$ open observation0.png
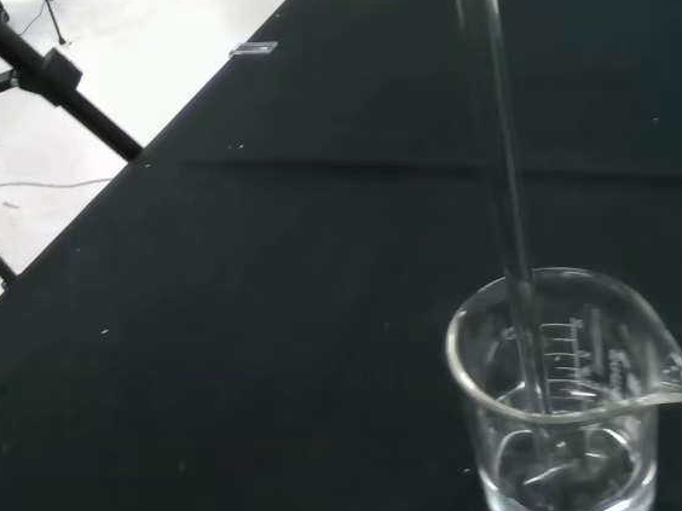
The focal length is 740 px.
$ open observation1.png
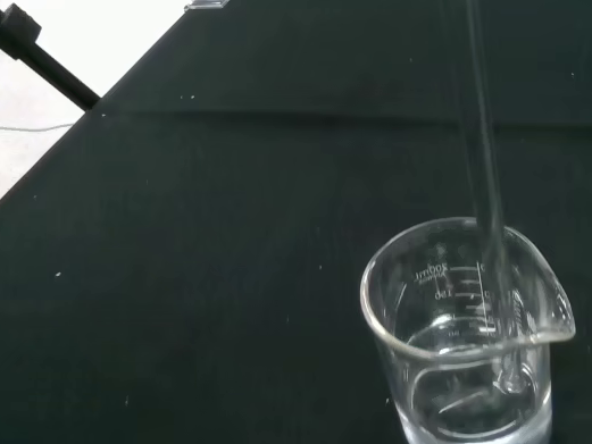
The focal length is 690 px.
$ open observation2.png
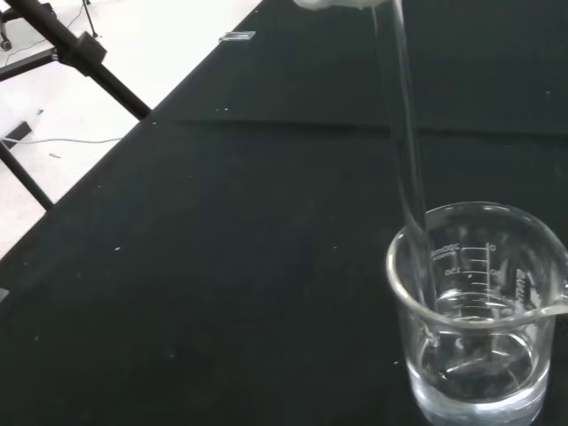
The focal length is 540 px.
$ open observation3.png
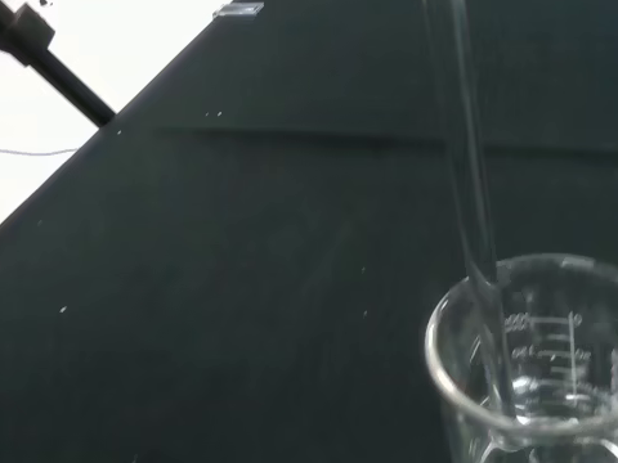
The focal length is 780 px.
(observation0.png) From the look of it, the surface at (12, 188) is 83.6 inches from the camera.
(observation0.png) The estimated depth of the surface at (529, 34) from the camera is 23.7 inches.
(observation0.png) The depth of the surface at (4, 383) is 17.2 inches.
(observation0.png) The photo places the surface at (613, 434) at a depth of 10.4 inches.
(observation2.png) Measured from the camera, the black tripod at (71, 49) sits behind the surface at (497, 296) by 11.2 inches.
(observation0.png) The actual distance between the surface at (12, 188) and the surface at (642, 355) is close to 84.8 inches.
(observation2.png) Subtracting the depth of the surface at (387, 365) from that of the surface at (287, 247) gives 3.4 inches.
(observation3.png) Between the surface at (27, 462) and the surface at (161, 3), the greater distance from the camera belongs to the surface at (161, 3).
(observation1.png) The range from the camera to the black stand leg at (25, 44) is 23.1 inches.
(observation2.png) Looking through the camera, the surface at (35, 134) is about 86.6 inches away.
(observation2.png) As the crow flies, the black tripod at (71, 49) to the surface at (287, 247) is 13.1 inches.
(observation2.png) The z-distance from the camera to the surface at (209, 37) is 100.5 inches.
